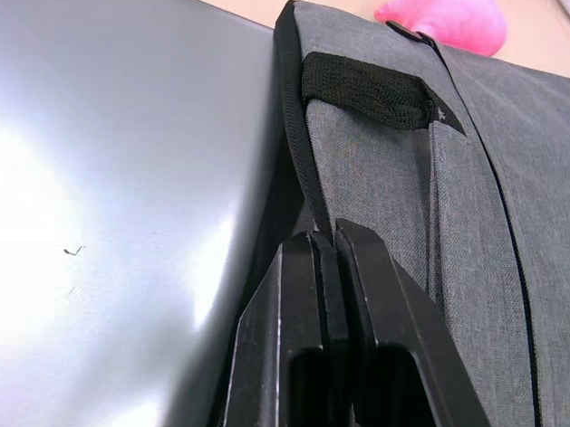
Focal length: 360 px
I need the depth offset of the spot at pixel <552, 99> relative to the spot at pixel <294, 96>, please. (in millimetres) Answer in a sentence. Answer: The camera's distance to the spot at pixel <552, 99> is greater than its distance to the spot at pixel <294, 96> by 66 mm.
How far is it from the spot at pixel <53, 240> over to the black strap at <368, 89>? (in millimetres) Answer in a sentence. Answer: The distance of the spot at pixel <53, 240> from the black strap at <368, 89> is about 111 mm.
For this photo, is the spot at pixel <511, 122> or the black strap at <368, 89> closer to the camera? Answer in a sentence. Answer: Of the black strap at <368, 89> and the spot at pixel <511, 122>, the one nearer the lens is the black strap at <368, 89>.
distance from camera to the spot at pixel <53, 240>? (in millimetres) Answer in a sentence. Answer: The spot at pixel <53, 240> is at a depth of 93 mm.
Find the distance between the spot at pixel <246, 229> and the camera. (in millimetres) Answer in a sentence. Answer: The spot at pixel <246, 229> lies at roughly 111 mm from the camera.
